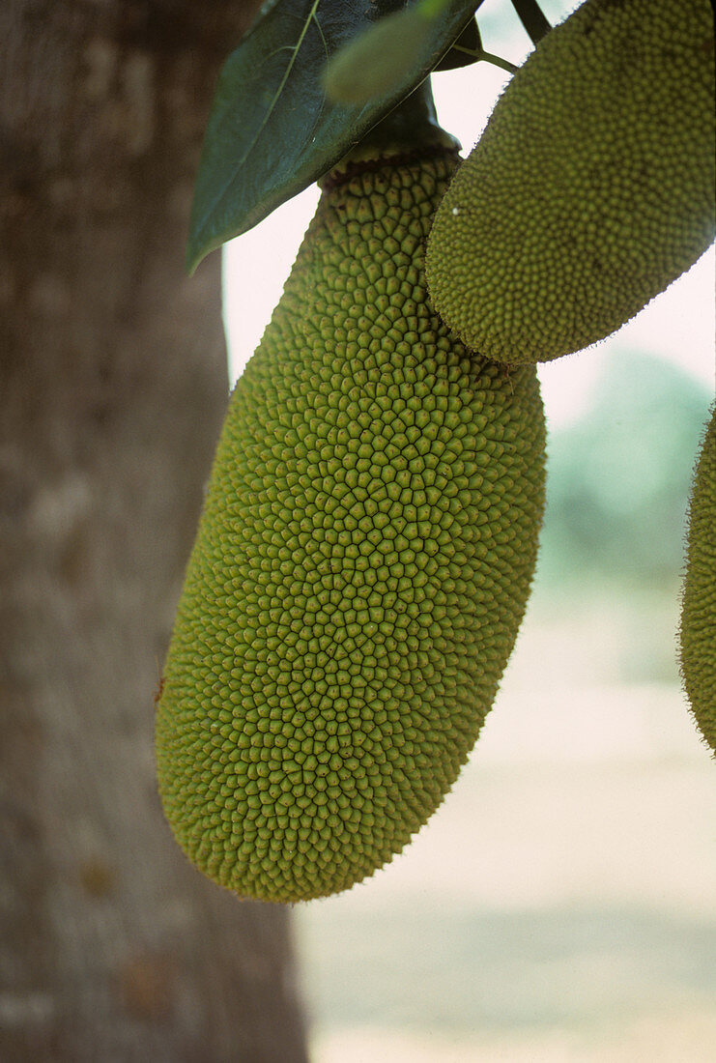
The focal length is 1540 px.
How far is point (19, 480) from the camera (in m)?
1.15
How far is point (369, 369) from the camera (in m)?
0.80
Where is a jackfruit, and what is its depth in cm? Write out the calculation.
Location: (348, 561)
Edge pixels: (284, 896), (427, 152)
Span in the image = √((427 - 284)² + (896 - 152)²) = 758 px
True span ≈ 40.0 cm
Depth = focal length × true span / span in the image = 1540 × 40.0 / 758 = 81.3 cm
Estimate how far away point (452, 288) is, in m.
0.74
